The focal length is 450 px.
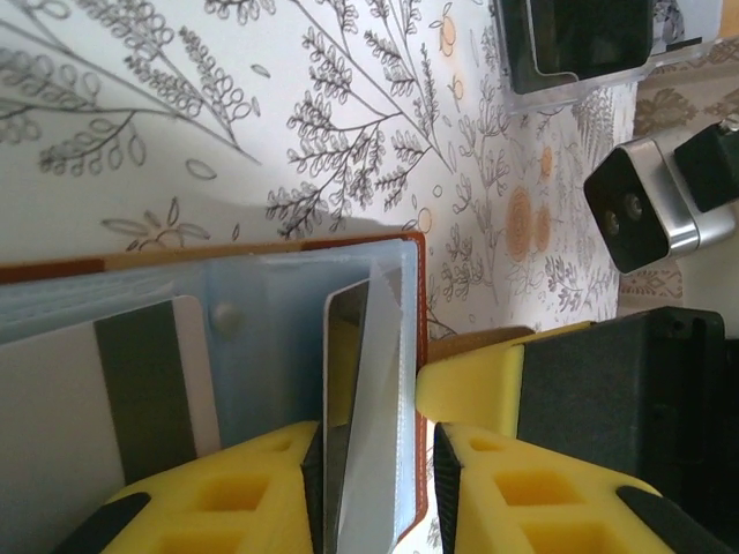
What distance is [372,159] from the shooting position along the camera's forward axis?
13.2 cm

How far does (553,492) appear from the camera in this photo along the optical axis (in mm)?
69

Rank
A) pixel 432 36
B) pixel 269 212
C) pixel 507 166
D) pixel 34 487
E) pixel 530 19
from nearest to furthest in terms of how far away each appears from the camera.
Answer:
pixel 34 487 < pixel 269 212 < pixel 432 36 < pixel 530 19 < pixel 507 166

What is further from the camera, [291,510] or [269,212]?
[269,212]

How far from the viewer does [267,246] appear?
10.2cm

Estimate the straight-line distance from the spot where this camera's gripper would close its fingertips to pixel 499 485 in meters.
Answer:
0.031

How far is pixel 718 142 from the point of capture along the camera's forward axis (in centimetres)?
13.4

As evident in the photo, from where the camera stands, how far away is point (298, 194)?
109 millimetres

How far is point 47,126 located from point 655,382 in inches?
5.79

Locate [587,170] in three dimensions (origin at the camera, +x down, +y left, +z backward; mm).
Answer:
(-84, -166, -348)

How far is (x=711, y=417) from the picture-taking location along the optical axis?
0.391 ft

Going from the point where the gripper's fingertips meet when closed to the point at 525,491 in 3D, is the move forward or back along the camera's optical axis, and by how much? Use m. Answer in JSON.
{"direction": "back", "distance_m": 0.023}

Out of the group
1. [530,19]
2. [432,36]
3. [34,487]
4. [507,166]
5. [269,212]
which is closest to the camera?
[34,487]

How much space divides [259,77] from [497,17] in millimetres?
140

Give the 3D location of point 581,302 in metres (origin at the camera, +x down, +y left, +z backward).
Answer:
(0.021, -0.171, -0.368)

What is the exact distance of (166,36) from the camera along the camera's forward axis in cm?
8.0

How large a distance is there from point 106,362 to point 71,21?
0.053 m

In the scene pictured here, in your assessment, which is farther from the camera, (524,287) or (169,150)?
(524,287)

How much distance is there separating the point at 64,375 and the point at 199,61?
2.40 inches

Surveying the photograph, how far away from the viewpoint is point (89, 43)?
7.1cm

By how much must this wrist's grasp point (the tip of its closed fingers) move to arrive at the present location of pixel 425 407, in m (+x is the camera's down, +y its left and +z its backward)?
(0.008, -0.015, -0.051)

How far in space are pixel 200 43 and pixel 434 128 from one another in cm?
9.1

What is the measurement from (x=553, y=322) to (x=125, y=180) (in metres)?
0.284

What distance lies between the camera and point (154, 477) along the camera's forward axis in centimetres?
6.7

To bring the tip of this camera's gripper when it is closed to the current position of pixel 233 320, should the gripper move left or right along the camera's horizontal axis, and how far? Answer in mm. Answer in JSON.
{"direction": "left", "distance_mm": 30}

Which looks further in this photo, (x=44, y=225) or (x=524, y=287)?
(x=524, y=287)

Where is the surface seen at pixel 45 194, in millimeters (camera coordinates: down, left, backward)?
(-13, 50, -68)
